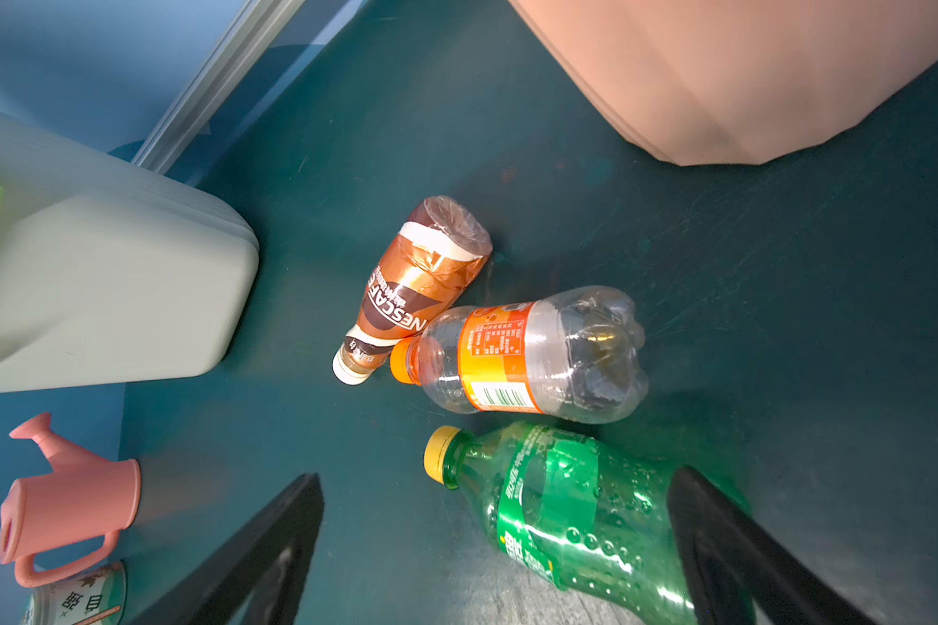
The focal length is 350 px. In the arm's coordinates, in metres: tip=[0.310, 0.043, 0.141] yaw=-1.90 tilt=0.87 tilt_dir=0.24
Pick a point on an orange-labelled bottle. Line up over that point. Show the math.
Orange-labelled bottle: pixel (526, 354)
Going straight down, the gripper lands at: (579, 442)
Error right in the picture: about -0.018 m
Error up in the picture: about 0.039 m
Picture right, in the arm's axes = (cos(yaw), sin(yaw)) = (cos(-1.90), sin(-1.90)) = (-0.323, -0.946)
Picture up, in the arm's axes = (-sin(yaw), cos(yaw)) = (0.946, -0.323)
Move = error right * picture right + error up * picture up = -0.018 * (-0.323, -0.946) + 0.039 * (0.946, -0.323) = (0.043, 0.004) m
Target = tip + move = (0.310, 0.043) + (0.043, 0.004) = (0.353, 0.047) m
Length of the move = sqrt(0.043^2 + 0.004^2) = 0.043 m
Already lined up (within 0.02 m)? 0.043 >= 0.02, so no
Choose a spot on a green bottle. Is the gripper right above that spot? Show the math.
Green bottle: pixel (566, 506)
Going straight down, the gripper lands at: (579, 442)
Error right in the picture: about -0.003 m
Error up in the picture: about -0.022 m
Picture right, in the arm's axes = (cos(yaw), sin(yaw)) = (cos(-1.90), sin(-1.90)) = (-0.323, -0.946)
Picture up, in the arm's axes = (-sin(yaw), cos(yaw)) = (0.946, -0.323)
Move = error right * picture right + error up * picture up = -0.003 * (-0.323, -0.946) + (-0.022) * (0.946, -0.323) = (-0.020, 0.010) m
Target = tip + move = (0.310, 0.043) + (-0.020, 0.010) = (0.290, 0.053) m
Length of the move = sqrt((-0.020)^2 + 0.010^2) = 0.022 m
Lined up (within 0.02 m)? 0.022 >= 0.02, so no
